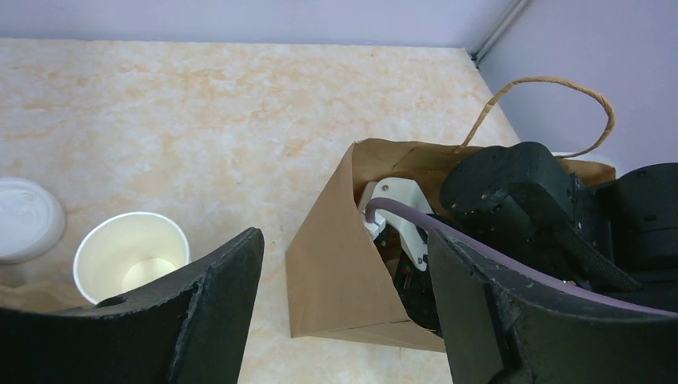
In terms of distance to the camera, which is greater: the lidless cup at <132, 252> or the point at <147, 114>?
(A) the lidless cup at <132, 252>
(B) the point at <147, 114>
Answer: (B)
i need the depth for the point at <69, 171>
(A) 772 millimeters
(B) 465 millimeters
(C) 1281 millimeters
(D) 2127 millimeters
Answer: (B)
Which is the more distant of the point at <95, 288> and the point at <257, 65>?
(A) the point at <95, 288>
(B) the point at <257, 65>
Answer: (B)
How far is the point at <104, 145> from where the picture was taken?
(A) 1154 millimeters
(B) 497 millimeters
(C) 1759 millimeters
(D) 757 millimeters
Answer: (B)
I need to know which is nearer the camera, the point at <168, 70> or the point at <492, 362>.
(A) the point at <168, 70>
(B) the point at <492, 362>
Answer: (B)
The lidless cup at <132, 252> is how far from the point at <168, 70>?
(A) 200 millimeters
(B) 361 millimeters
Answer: (B)
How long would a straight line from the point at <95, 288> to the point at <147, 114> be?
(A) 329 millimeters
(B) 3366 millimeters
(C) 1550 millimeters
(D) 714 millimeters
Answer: (A)
